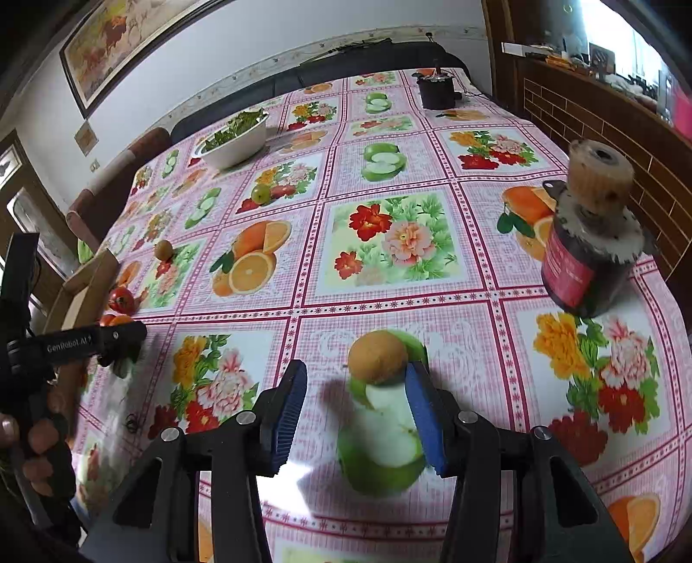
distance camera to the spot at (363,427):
116 mm
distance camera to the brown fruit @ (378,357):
119 mm
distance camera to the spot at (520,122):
245 mm
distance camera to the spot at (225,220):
274 mm
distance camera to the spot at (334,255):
193 mm
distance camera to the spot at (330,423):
121 mm
